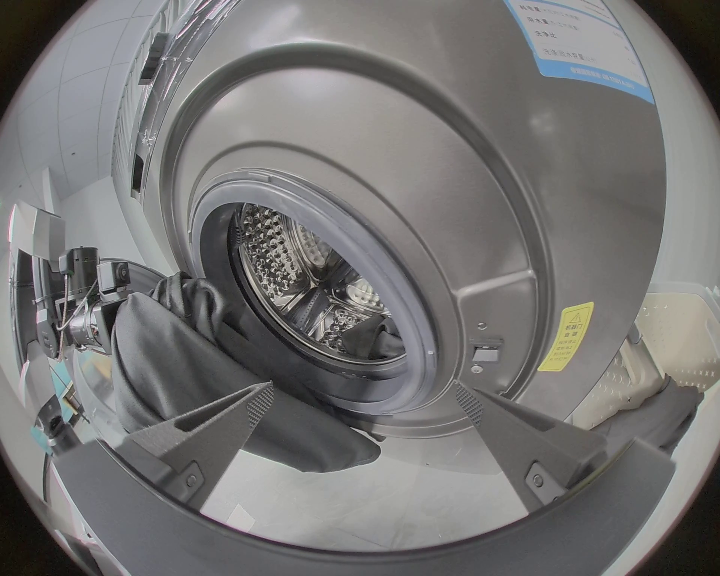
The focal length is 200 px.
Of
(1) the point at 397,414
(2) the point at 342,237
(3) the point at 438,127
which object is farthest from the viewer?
(1) the point at 397,414

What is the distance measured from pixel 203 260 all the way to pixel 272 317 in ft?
0.570

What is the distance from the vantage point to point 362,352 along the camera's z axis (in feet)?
1.202

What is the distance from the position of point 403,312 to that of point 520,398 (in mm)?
123

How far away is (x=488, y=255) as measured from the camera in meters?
0.079

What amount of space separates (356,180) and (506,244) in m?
0.075

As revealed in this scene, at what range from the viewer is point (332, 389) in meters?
0.296

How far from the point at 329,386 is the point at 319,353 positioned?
6.9cm

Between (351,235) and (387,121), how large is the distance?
0.056 meters

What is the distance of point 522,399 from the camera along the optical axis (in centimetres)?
11.3

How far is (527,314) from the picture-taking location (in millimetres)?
83

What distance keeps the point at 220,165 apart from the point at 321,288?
0.467 metres

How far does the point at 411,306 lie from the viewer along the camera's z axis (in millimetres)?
110

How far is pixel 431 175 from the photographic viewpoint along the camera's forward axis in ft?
0.233

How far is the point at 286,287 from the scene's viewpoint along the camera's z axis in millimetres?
524

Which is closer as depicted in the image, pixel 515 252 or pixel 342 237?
pixel 515 252

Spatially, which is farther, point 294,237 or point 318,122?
point 294,237

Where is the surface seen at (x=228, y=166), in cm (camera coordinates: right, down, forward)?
(-9.8, -9.0, 11.3)

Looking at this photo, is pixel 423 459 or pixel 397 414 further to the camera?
pixel 423 459

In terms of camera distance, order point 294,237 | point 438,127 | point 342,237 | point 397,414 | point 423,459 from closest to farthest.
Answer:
point 438,127 < point 342,237 < point 397,414 < point 423,459 < point 294,237

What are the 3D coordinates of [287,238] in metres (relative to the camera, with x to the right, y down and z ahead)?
(-0.201, -0.136, 0.512)

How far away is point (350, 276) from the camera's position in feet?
1.750

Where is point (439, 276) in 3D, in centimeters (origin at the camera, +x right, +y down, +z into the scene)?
(4.2, -0.6, 9.8)
